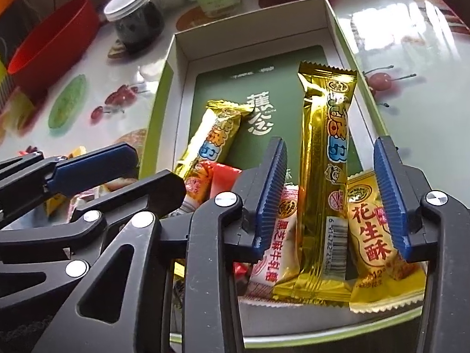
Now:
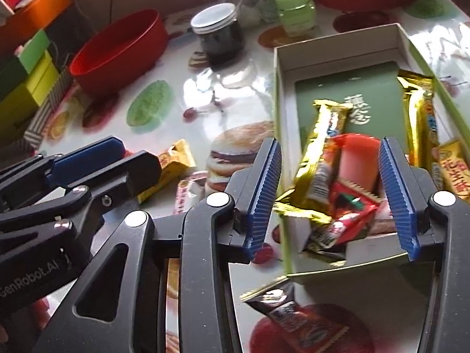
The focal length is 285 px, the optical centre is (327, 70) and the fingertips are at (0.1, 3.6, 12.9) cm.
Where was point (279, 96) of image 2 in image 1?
[167, 95]
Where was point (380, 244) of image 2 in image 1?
[256, 314]
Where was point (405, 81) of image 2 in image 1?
[307, 80]
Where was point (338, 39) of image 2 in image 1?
[246, 19]
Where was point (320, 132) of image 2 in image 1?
[191, 149]
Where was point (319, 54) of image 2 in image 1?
[226, 39]
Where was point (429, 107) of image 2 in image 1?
[334, 122]
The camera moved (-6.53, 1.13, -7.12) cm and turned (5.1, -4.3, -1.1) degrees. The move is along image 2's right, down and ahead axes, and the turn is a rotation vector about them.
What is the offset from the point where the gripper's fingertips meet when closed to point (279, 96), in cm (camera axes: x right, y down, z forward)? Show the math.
Same point in image 1: (167, 95)
Lens distortion: too large to triangulate
Depth ≈ 27.8 cm
Right of the camera = (x - centre x) · depth / focal length = (279 - 327) · 27.8 / 285 = -4.7 cm
Down from the camera = (y - centre y) · depth / focal length = (96 - 70) · 27.8 / 285 = 2.5 cm
From the fingertips = (right, down, depth) - fingertips = (-4.7, 2.5, 27.8) - (0.1, 3.6, 12.9) = (-4.8, -1.1, 14.9) cm
Between the fingers? no
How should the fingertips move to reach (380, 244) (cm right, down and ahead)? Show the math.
Same point in image 1: (256, 314)
Lens distortion: too large to triangulate
Depth ≈ 16.3 cm
Right of the camera ≈ 3.5 cm
Down from the camera ≈ 11.7 cm
From the fingertips = (right, down, depth) - fingertips = (3.5, 11.7, 16.3) - (0.1, 3.6, 12.9) = (3.4, 8.1, 3.4) cm
Between the fingers? no
